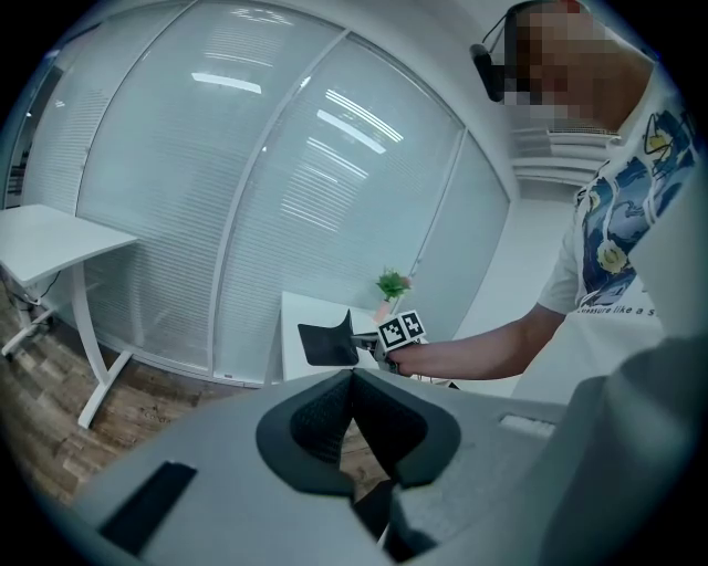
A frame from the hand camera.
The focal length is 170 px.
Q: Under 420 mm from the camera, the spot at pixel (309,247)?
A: no
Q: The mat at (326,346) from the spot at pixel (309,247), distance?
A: 529 mm
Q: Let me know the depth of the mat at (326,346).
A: 535 mm
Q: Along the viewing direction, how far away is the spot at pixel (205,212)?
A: 590 mm
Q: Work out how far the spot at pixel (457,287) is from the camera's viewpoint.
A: 1443 mm
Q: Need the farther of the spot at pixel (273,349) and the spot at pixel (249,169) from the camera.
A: the spot at pixel (273,349)
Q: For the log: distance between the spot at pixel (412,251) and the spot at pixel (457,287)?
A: 724 mm
